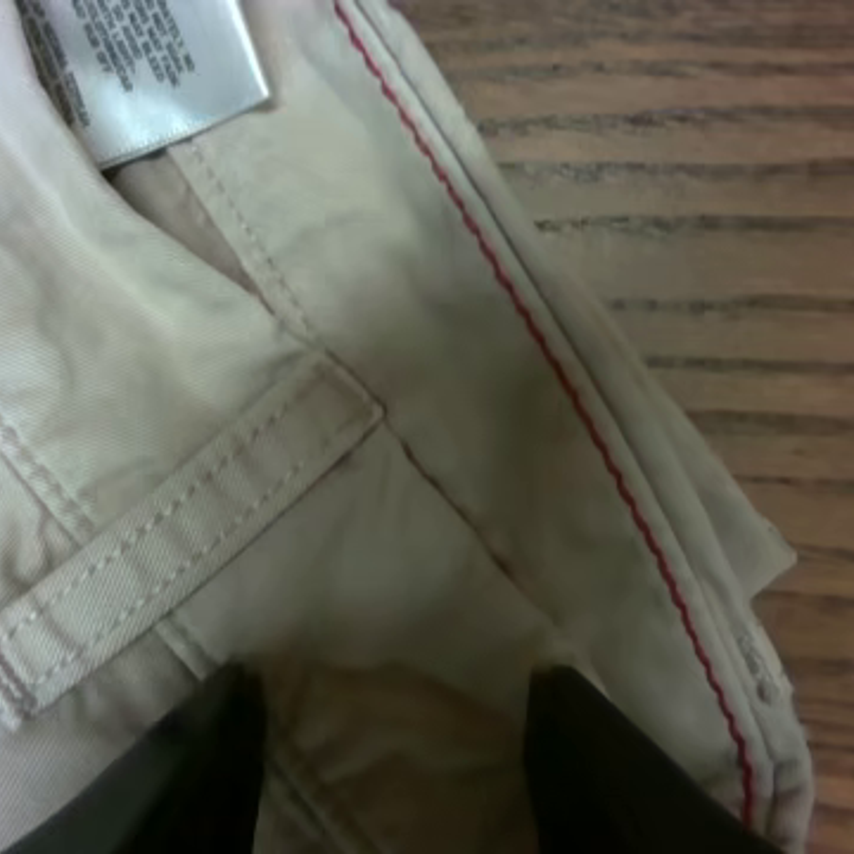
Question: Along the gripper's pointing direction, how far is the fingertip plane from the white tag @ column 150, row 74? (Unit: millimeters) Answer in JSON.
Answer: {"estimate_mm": 52}

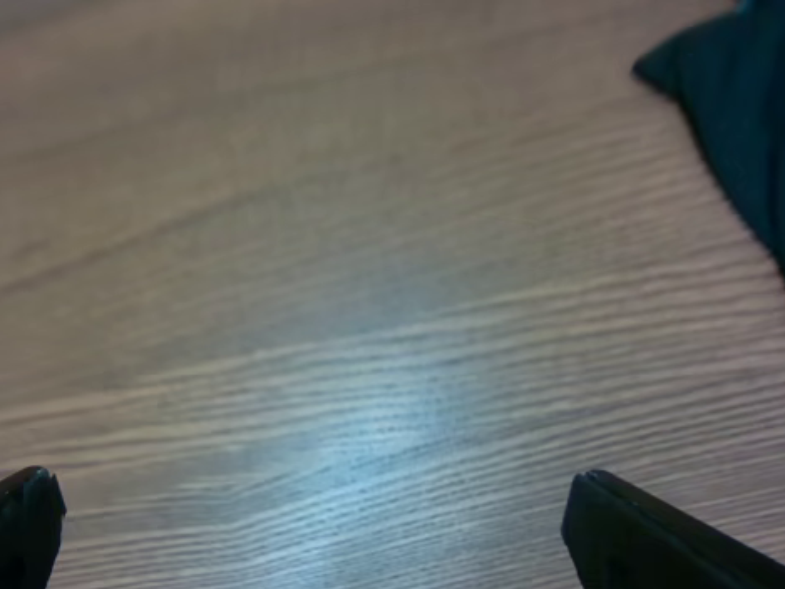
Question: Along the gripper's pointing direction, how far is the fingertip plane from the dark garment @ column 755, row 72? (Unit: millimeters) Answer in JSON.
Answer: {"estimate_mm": 290}

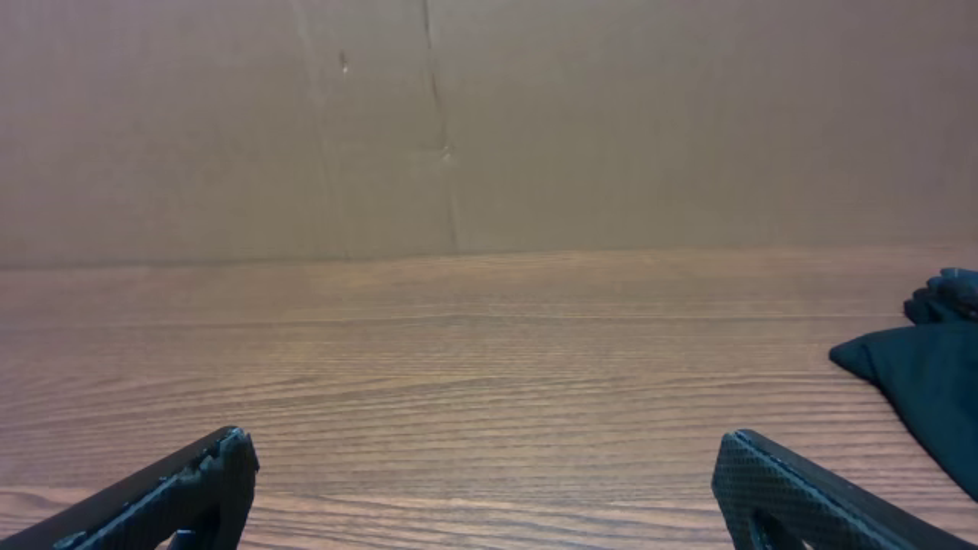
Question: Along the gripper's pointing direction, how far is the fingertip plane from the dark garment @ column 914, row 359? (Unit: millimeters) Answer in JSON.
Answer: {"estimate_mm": 228}

